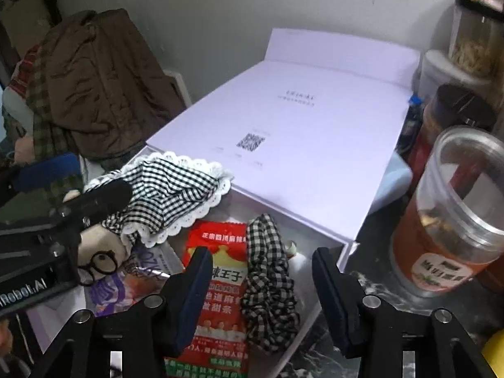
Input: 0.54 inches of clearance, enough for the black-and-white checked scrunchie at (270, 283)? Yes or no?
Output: no
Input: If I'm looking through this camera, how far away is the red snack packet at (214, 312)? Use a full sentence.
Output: The camera is separated from the red snack packet at (214, 312) by 14.1 centimeters.
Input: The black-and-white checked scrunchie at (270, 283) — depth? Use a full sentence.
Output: Along the camera's viewing axis, the black-and-white checked scrunchie at (270, 283) is 14.1 centimeters out.
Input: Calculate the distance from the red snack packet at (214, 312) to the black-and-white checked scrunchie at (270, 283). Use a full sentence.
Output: The straight-line distance between the red snack packet at (214, 312) and the black-and-white checked scrunchie at (270, 283) is 4.0 centimeters.
